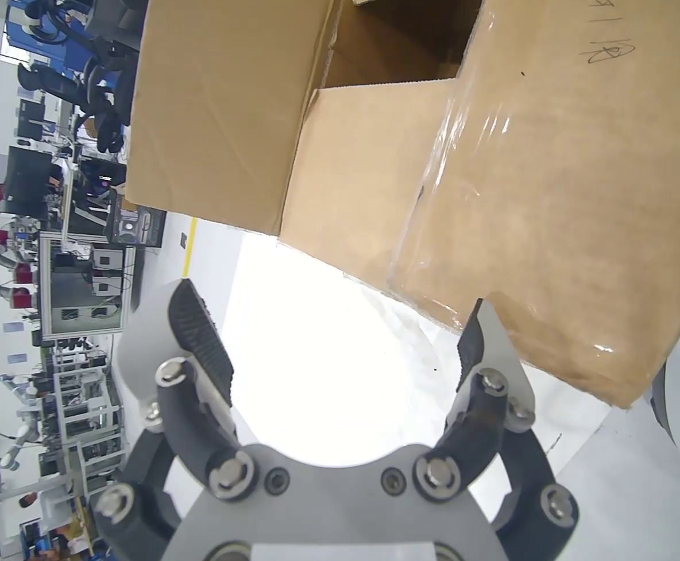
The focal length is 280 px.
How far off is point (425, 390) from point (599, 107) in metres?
0.30

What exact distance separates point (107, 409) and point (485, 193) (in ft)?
16.57

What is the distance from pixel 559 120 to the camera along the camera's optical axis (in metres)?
0.11

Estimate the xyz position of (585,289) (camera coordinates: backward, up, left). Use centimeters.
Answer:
(-10.6, -0.3, -9.9)

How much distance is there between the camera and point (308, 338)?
44.4 cm

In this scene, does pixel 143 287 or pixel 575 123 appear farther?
pixel 143 287

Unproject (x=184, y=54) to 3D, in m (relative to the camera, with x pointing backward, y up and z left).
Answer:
(-0.197, 0.169, 0.116)

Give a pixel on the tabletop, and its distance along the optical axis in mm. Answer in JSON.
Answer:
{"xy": [326, 338], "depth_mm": 420}

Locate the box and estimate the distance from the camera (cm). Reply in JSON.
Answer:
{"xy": [526, 184], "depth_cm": 11.8}

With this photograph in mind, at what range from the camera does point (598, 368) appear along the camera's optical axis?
0.334ft

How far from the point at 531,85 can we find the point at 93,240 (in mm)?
3419

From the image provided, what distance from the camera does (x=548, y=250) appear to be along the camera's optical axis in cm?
11.4

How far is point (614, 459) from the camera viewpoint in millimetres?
211

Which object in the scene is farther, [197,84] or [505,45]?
[197,84]

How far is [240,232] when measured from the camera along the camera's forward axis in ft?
5.52

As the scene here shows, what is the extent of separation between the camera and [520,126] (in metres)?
0.12

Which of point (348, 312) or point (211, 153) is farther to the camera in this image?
point (348, 312)

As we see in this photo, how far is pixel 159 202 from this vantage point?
0.22 m

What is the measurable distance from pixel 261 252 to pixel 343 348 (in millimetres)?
253
